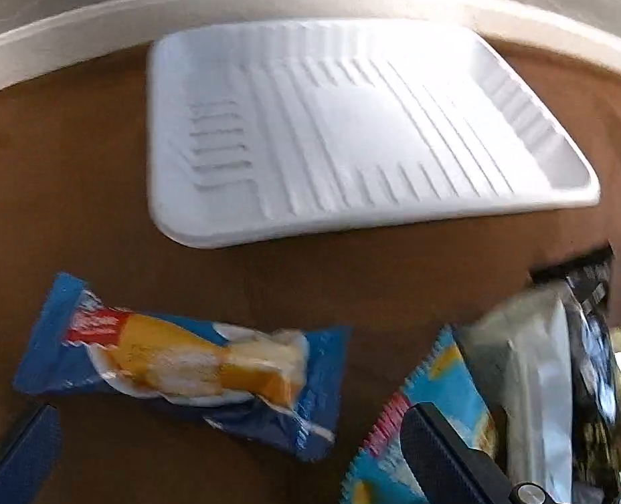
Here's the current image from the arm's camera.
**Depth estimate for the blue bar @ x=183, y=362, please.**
149 mm.

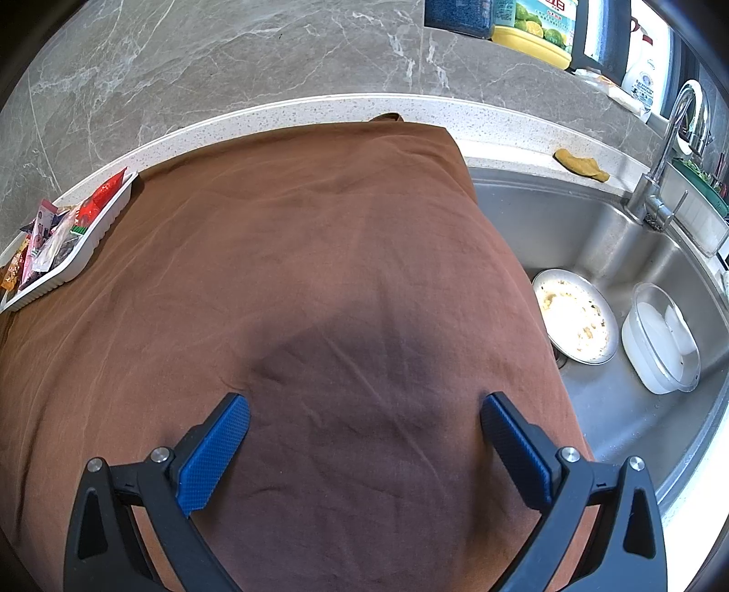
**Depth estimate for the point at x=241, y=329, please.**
149 mm.

